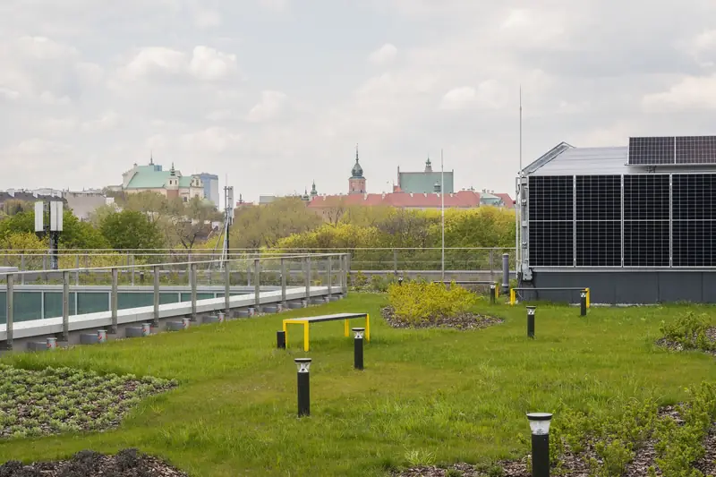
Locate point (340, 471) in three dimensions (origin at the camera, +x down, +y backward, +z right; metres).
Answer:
(2.13, -8.82, -0.16)

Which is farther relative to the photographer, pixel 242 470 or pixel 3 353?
pixel 3 353

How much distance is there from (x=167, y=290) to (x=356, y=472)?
14296 millimetres

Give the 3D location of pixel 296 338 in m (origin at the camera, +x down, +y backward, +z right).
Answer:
(2.00, -19.27, -1.22)

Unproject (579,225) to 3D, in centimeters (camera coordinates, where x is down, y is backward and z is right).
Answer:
(-40, -2888, 663)

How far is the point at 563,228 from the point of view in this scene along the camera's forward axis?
28922mm

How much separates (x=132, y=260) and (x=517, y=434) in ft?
91.0

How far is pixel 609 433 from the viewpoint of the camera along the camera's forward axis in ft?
32.1

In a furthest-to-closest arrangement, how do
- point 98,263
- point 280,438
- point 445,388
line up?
point 98,263
point 445,388
point 280,438

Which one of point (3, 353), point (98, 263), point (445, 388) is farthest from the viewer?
point (98, 263)

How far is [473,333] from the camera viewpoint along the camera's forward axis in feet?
65.8

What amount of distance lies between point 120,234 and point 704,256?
160 feet

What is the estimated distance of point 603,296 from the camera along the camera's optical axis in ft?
94.1

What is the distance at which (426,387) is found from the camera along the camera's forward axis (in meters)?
13.1

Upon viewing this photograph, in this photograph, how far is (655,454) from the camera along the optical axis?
902 centimetres

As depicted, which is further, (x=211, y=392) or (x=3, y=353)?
(x=3, y=353)

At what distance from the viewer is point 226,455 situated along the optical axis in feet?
31.2

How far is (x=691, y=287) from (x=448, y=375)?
656 inches

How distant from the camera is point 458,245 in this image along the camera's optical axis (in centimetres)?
6875

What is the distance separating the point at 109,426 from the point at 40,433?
76 cm

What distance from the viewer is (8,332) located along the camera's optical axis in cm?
1733

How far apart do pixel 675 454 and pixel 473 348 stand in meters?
9.18

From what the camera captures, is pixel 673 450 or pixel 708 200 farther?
pixel 708 200
